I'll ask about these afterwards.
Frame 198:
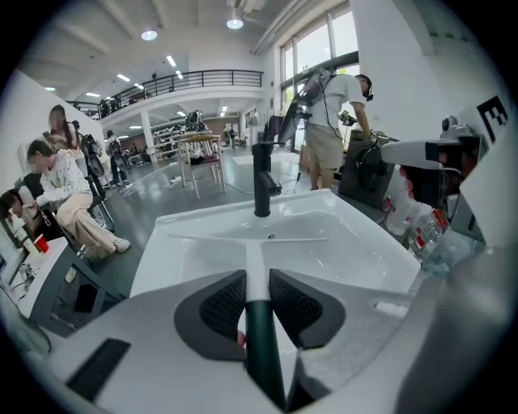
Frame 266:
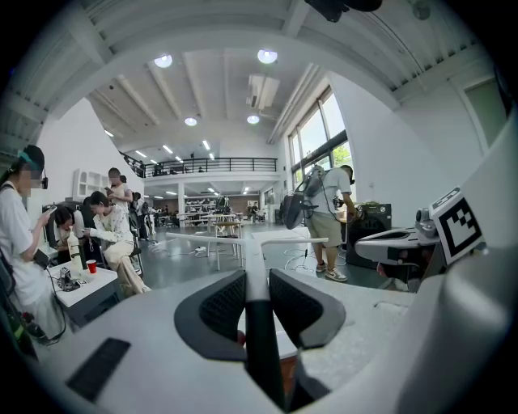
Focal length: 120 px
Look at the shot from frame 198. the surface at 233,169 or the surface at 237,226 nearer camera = the surface at 237,226
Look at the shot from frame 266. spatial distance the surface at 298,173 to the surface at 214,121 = 5.066 meters
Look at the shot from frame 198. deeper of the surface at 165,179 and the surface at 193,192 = the surface at 165,179
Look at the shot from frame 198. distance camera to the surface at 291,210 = 0.348 meters
